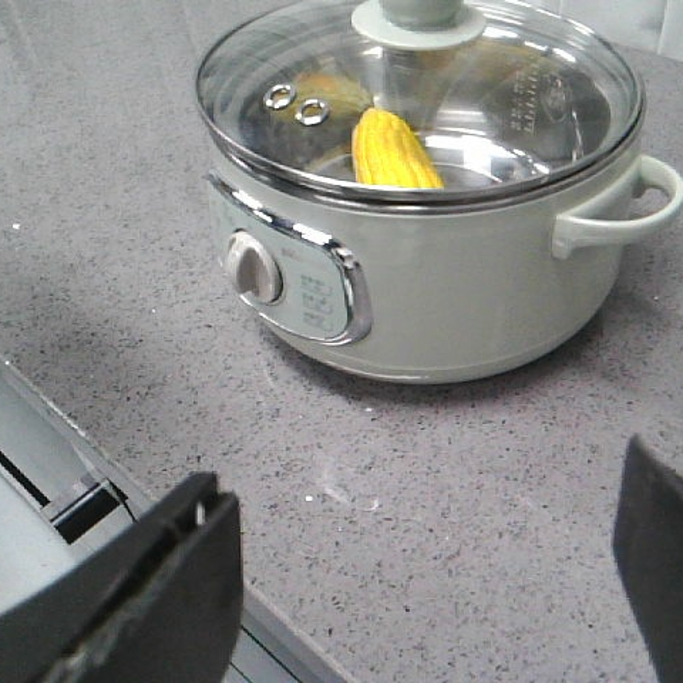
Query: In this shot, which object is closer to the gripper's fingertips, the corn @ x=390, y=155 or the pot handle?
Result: the pot handle
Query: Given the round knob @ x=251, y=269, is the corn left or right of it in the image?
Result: right
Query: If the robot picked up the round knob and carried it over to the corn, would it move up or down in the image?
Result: up
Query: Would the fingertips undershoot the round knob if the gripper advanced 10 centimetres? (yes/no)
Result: yes
